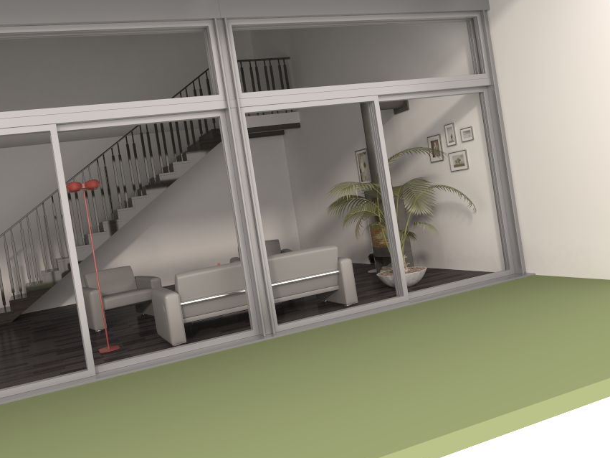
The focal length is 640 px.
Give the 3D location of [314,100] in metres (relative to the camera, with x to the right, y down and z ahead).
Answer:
(0.09, -1.30, 6.40)

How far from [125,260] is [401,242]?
6.36 meters

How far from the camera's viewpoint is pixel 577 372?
3.77m

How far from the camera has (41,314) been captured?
36.0 feet

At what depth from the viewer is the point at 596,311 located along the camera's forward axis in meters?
5.15

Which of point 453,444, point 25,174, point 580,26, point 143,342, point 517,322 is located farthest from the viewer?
point 25,174

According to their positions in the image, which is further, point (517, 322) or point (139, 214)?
point (139, 214)

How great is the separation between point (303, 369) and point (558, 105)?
3.94m

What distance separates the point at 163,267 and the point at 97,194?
74.1 inches

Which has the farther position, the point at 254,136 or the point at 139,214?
the point at 254,136

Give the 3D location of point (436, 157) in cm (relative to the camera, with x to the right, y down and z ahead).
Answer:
(179, -97, 859)

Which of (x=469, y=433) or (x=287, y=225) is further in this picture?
(x=287, y=225)

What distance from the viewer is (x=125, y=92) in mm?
13204

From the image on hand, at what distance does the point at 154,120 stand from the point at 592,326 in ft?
13.3

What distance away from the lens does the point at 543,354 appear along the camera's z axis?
4217 mm

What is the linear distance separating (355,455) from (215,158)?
34.0ft

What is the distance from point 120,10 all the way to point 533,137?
4460 mm

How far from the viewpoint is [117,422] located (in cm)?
417

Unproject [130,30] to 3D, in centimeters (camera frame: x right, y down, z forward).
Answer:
(-160, -181, 575)

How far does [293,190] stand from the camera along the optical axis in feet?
44.1

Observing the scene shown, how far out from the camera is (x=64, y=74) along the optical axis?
12741 millimetres

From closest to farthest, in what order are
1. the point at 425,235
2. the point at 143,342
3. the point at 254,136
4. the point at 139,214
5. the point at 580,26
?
the point at 580,26 → the point at 143,342 → the point at 425,235 → the point at 139,214 → the point at 254,136

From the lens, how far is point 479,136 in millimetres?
7740
